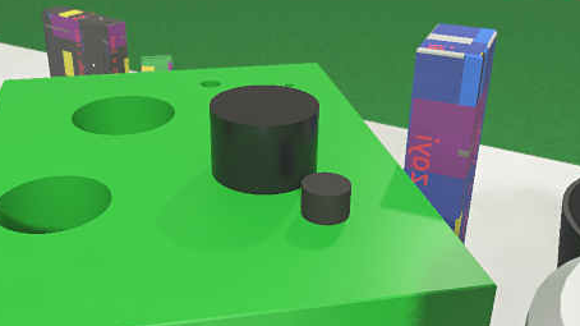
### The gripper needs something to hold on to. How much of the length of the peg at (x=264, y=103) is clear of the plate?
About 2.5 cm.

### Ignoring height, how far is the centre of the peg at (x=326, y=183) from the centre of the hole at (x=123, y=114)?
About 11.1 cm.

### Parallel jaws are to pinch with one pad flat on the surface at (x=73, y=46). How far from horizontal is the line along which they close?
About 0 deg.

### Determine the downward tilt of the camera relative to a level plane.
About 27 deg.

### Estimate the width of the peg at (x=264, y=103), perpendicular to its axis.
About 3.7 cm.

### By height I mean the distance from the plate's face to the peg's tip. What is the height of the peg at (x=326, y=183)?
About 1.0 cm.

